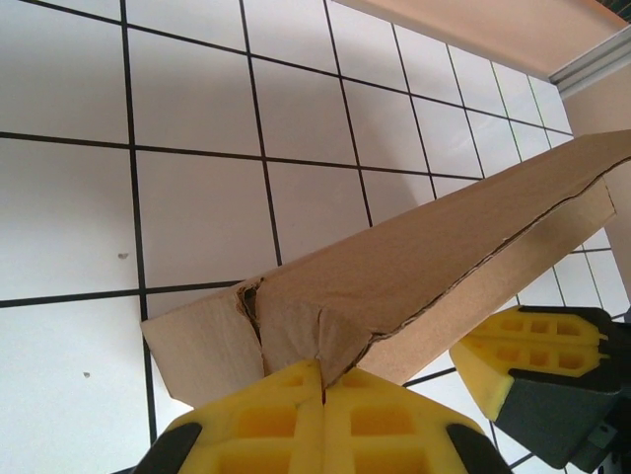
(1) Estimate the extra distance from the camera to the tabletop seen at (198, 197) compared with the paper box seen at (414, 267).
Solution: 18.4 cm
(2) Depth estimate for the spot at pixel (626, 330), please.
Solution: 17.6 cm
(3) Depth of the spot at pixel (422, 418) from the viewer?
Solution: 6.6 cm
